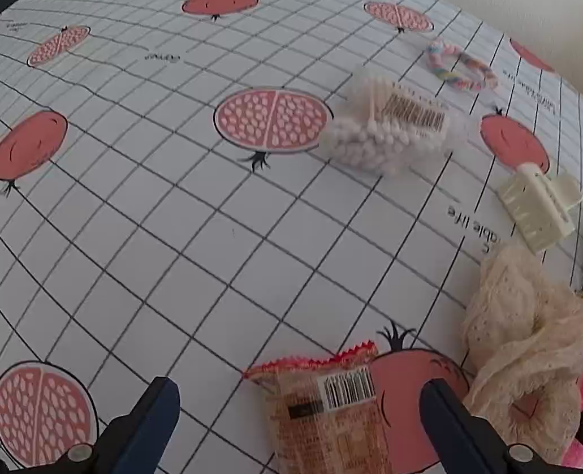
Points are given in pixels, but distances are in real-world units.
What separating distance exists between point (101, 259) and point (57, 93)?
0.153m

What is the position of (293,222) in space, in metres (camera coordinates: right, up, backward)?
(0.001, 0.007, -0.157)

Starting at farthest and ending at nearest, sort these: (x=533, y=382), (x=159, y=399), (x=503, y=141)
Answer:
(x=503, y=141)
(x=533, y=382)
(x=159, y=399)

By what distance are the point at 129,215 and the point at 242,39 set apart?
0.159 m

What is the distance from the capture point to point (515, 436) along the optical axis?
0.348 ft

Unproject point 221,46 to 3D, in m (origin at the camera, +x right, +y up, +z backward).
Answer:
(-0.049, 0.139, -0.219)

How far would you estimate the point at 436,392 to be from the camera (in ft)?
0.287

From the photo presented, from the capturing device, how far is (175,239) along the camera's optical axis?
148mm

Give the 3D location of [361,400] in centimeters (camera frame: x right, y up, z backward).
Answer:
(2.3, -5.3, -10.3)

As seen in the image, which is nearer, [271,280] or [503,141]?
[271,280]

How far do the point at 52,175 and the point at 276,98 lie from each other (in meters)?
0.136

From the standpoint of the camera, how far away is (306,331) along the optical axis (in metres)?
0.135

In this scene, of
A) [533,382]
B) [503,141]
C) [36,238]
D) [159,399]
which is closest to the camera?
[159,399]

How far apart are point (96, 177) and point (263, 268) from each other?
10.3 cm

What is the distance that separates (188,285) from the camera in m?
0.139

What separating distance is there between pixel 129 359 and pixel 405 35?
1.018ft

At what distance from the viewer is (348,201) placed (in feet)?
0.539

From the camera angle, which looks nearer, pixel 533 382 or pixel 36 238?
pixel 533 382

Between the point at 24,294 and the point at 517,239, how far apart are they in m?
0.260

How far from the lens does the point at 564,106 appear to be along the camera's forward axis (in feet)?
0.882

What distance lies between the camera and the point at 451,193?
17.5 centimetres

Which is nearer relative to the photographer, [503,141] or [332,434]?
[332,434]

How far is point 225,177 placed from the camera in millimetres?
165
